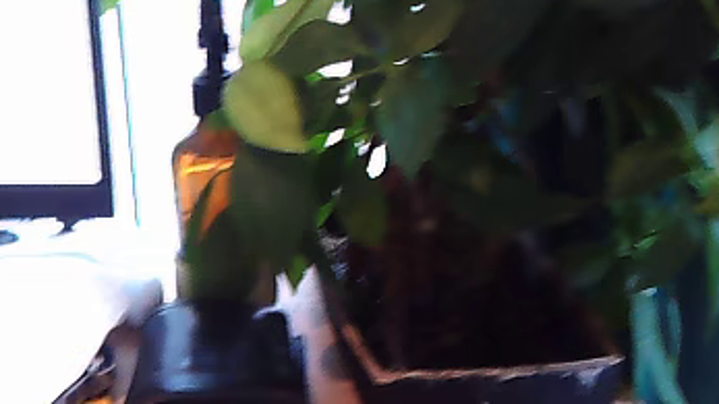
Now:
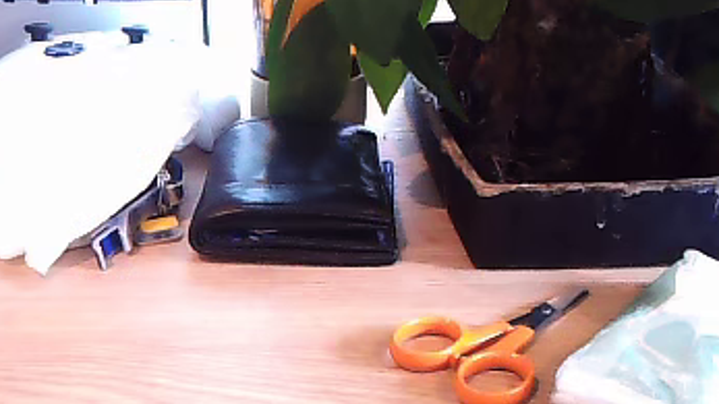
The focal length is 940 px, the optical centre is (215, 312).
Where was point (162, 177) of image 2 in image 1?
[95, 364]
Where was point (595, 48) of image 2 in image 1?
[470, 244]
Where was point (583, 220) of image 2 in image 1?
[466, 402]
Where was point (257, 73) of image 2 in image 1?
[180, 258]
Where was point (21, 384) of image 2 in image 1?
out of view
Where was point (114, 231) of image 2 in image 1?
out of view
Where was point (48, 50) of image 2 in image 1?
out of view
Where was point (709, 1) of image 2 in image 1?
[558, 214]
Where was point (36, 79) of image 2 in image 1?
out of view
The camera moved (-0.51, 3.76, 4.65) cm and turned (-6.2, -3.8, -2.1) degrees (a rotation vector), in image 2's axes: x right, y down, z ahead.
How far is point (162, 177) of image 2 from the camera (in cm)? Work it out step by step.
Same point in image 1: (95, 364)
Lens distortion: small
Corrected for the turn = (95, 364) rotated by (6.2, 3.8, 2.1) degrees = (158, 259)
Shift in y = 259 - 177 = 82 px
Pixels from centre = 259 - 312 = -53 px
Depth = (focal length · move down - pixels from centre · move ahead) / shift = (940 · 3.76 - (-53) · 4.65) / 82 = (3534.4 - (-246.45)) / 82 = 3780.85 / 82 = 46.1 cm
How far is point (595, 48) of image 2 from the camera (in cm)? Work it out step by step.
Same point in image 1: (470, 244)
Lens distortion: small
Corrected for the turn = (470, 244) rotated by (6.2, 3.8, 2.1) degrees = (547, 149)
Shift in y = 149 - 48 = 101 px
Pixels from centre = 149 - 312 = -163 px
Depth = (focal length · move down - pixels from centre · move ahead) / shift = (940 · 3.76 - (-163) · 4.65) / 101 = (3534.4 - (-757.95)) / 101 = 4292.35 / 101 = 42.5 cm
